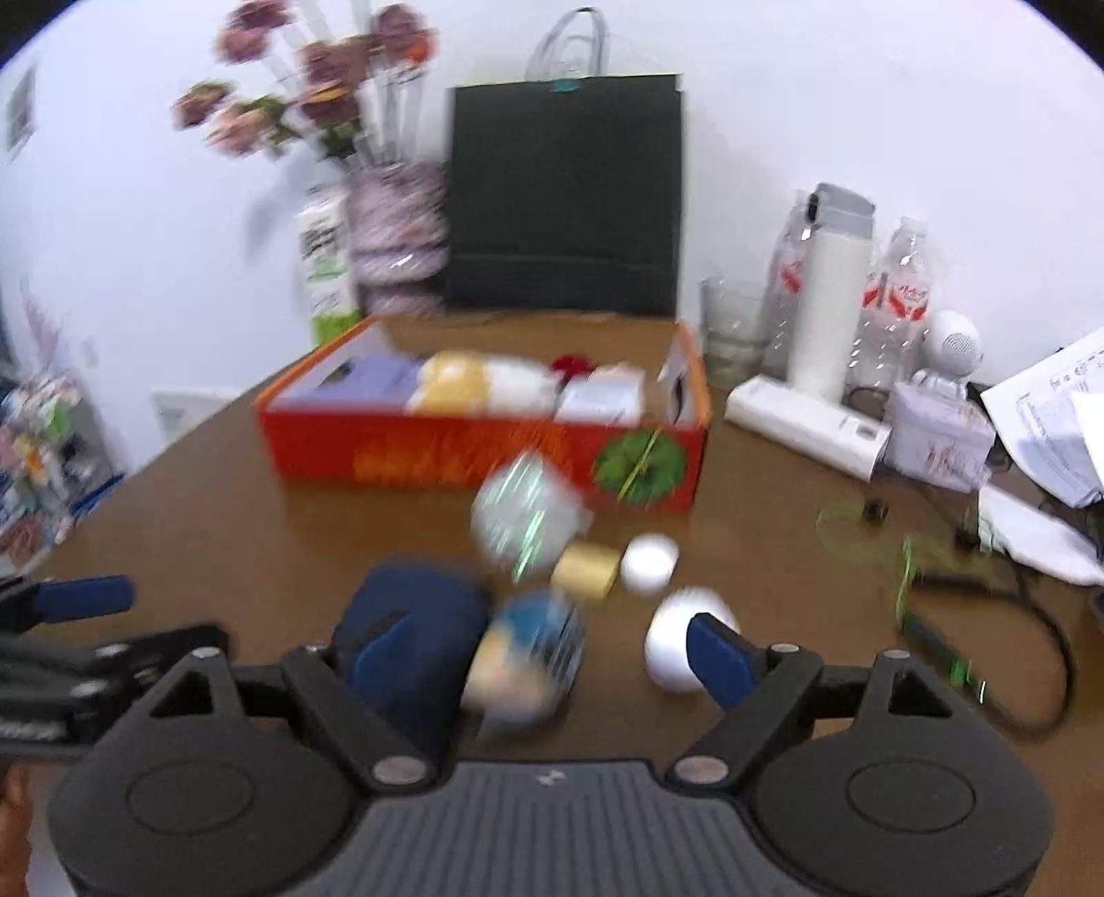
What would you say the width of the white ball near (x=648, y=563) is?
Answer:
3.0 centimetres
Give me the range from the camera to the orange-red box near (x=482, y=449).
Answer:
I'd estimate 32.7 centimetres.
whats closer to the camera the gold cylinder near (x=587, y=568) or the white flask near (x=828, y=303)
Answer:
The gold cylinder.
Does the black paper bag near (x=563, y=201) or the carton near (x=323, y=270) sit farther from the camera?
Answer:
Looks like the carton.
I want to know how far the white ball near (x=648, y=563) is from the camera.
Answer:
Estimated at 28.7 centimetres.
